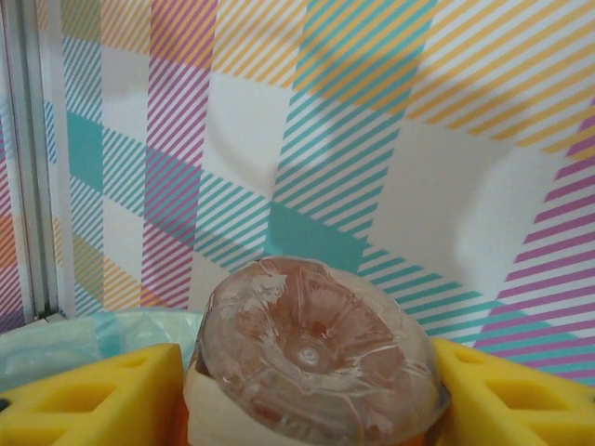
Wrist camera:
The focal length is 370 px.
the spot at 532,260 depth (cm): 20
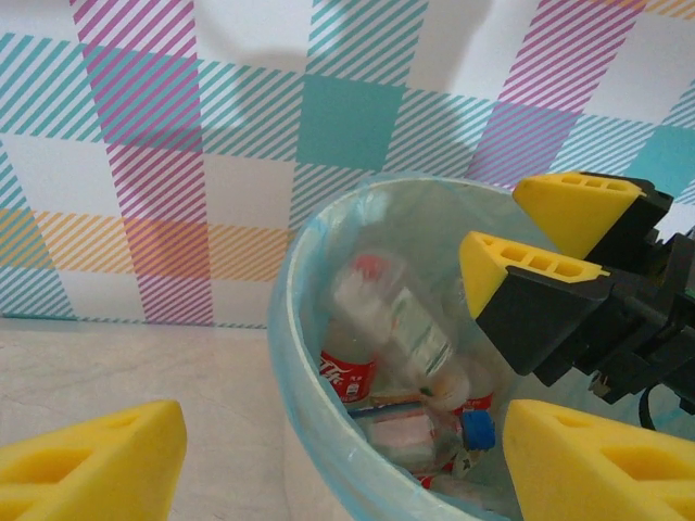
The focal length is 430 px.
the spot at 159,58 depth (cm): 34
